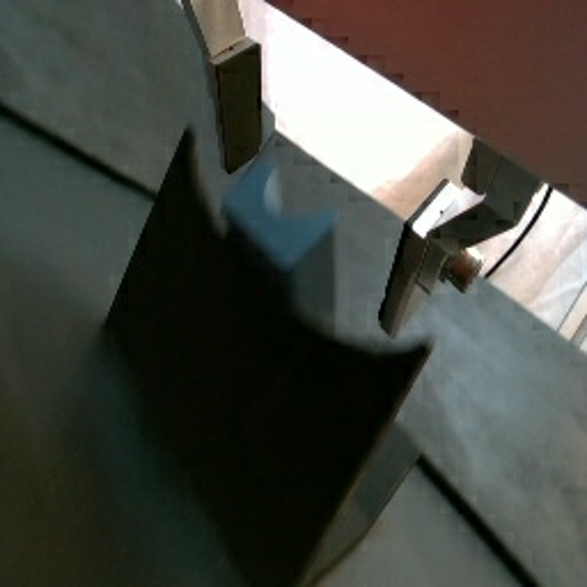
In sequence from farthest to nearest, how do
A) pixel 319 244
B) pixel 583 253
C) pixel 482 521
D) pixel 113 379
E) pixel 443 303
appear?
pixel 583 253 → pixel 443 303 → pixel 482 521 → pixel 113 379 → pixel 319 244

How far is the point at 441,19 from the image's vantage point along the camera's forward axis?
0.227 ft

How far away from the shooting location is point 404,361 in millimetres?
92

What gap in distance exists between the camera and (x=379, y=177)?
0.59 metres

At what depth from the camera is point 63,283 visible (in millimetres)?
162

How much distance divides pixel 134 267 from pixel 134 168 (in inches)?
9.44

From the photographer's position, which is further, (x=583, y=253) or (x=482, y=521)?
(x=583, y=253)

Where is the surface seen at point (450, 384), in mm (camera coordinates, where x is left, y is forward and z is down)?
(-151, 328, 61)

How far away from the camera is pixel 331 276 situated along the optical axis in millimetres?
130

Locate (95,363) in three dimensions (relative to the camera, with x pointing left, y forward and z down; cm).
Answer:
(7.3, 13.5, 1.9)

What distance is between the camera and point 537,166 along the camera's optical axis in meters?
0.07

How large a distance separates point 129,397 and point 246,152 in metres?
0.09

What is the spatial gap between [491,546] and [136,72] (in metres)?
0.46

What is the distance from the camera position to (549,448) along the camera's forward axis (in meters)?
0.29

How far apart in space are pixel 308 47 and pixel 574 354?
603mm

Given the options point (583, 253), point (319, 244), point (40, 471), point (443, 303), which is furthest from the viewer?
point (583, 253)

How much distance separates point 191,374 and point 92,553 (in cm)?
5.4

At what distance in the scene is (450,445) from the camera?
29.6cm

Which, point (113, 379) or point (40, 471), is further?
point (113, 379)

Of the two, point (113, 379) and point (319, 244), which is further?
point (113, 379)

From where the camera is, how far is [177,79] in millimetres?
426

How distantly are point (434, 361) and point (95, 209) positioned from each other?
307 millimetres

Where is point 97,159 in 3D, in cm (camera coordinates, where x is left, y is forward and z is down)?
(17.6, 33.2, -9.6)
